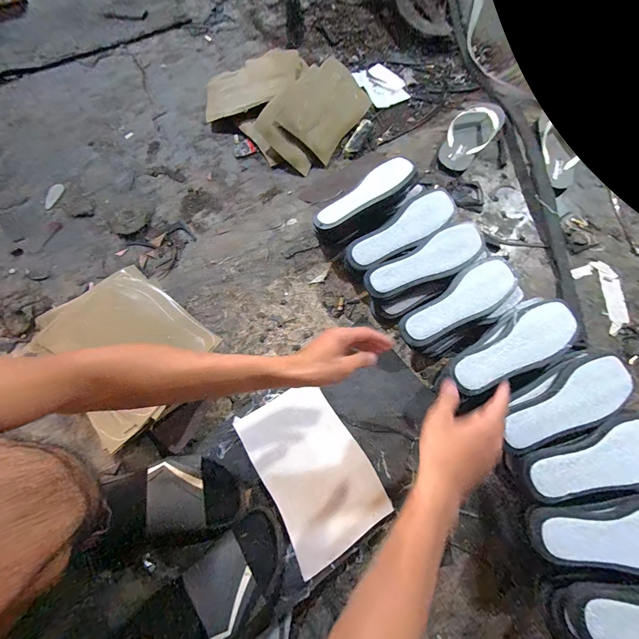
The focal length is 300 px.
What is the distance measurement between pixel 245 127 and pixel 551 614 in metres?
1.150

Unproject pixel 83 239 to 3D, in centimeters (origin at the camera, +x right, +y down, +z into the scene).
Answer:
(-57.8, -19.6, 72.9)

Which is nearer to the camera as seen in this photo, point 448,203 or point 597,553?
point 597,553

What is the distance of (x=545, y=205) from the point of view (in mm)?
674

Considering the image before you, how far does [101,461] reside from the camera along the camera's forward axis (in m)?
0.511

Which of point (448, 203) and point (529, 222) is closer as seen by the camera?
point (448, 203)

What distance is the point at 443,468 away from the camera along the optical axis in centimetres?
32.1

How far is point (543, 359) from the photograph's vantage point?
468mm

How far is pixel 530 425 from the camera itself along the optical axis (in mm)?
444

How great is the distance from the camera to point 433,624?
451 millimetres

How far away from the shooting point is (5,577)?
13.4 cm

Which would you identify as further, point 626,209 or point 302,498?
point 626,209

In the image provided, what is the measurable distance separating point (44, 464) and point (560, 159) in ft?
3.307

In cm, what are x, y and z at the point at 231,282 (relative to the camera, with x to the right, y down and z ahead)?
(-18.6, -7.8, 63.0)

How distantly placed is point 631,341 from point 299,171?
0.817m

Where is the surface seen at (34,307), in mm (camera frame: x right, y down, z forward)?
(-619, -26, 648)

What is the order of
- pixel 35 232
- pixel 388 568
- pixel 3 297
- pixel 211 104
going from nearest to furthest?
1. pixel 388 568
2. pixel 3 297
3. pixel 35 232
4. pixel 211 104

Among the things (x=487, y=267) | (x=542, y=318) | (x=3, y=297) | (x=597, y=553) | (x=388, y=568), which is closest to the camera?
(x=388, y=568)

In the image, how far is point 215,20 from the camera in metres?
0.973

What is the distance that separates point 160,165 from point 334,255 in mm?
554

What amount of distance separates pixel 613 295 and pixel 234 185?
0.898 meters

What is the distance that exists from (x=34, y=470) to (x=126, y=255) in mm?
669

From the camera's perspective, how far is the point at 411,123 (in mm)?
849
